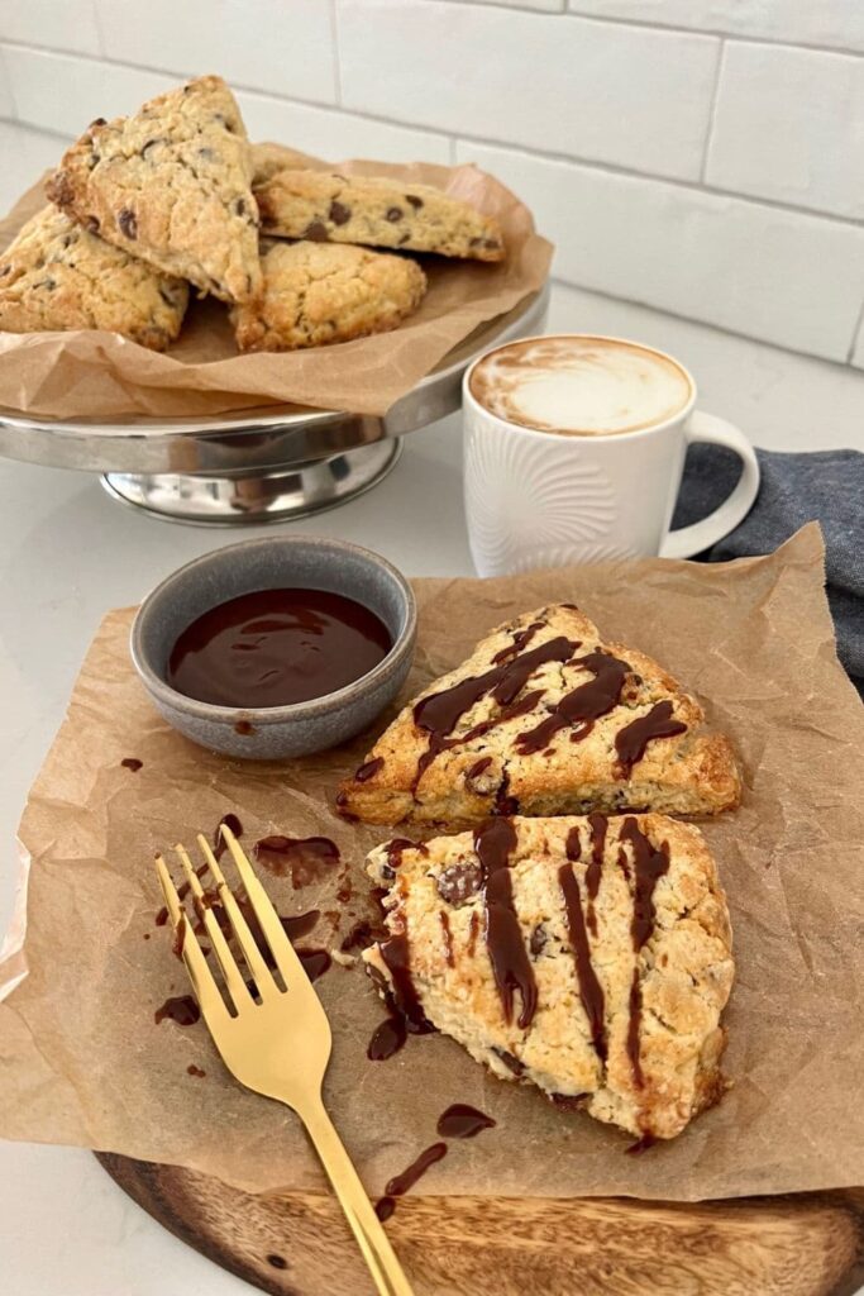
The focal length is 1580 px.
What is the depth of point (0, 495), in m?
0.671
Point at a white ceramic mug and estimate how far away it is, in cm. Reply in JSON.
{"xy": [590, 487], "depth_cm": 54.7}
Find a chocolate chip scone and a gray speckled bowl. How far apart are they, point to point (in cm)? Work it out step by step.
Chocolate chip scone: pixel (544, 737), depth ≈ 48.4 cm
Gray speckled bowl: pixel (276, 575), depth ≈ 53.7 cm
Difference in the image plane ≈ 10.2 cm
Depth difference = 53.7 - 48.4 = 5.3 cm
Total distance = sqrt(difference in the image plane^2 + depth difference^2) = sqrt(10.2^2 + 5.3^2) = 11.5 cm
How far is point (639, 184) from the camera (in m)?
0.765
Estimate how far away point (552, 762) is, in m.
0.479
